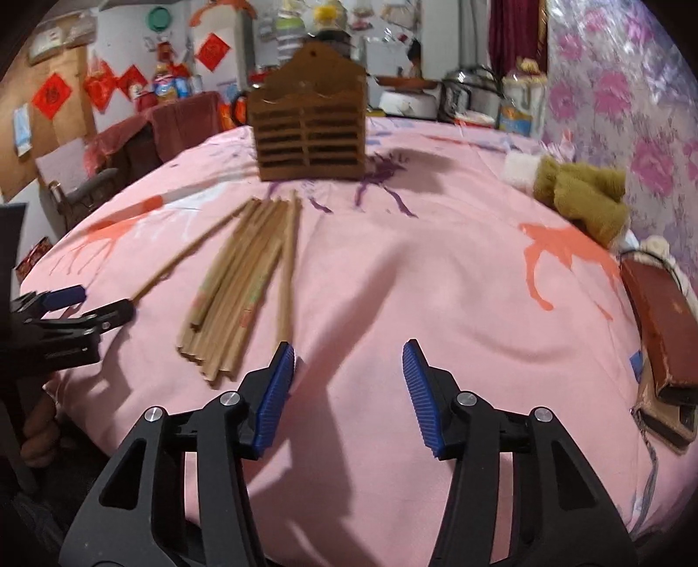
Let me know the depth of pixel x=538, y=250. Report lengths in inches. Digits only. 7.5
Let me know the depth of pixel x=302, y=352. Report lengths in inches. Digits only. 5.4
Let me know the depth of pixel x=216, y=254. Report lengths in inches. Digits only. 8.6
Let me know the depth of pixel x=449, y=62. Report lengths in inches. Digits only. 60.9
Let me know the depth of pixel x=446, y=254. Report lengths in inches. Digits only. 7.8
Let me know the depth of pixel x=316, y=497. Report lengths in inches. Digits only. 3.2
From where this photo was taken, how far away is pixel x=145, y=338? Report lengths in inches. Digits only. 5.7
